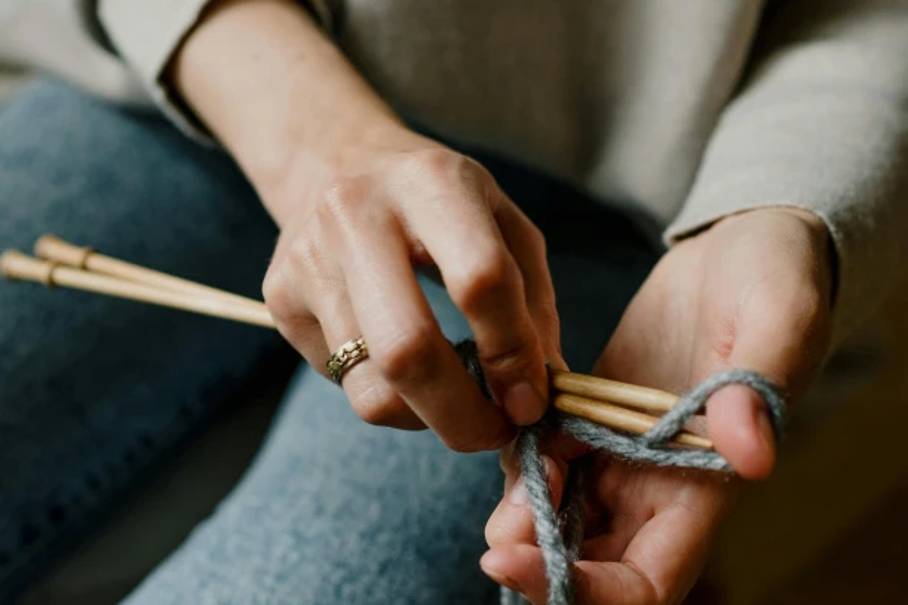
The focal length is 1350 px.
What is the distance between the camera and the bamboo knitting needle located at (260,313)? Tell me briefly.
Roughly 469 mm from the viewpoint.
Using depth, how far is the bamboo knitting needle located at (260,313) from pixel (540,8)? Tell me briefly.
I get 159 mm.
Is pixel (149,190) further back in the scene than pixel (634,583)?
yes
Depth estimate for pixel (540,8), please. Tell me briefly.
It's about 507 mm away.
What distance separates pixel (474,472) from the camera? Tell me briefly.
Close to 512 mm.
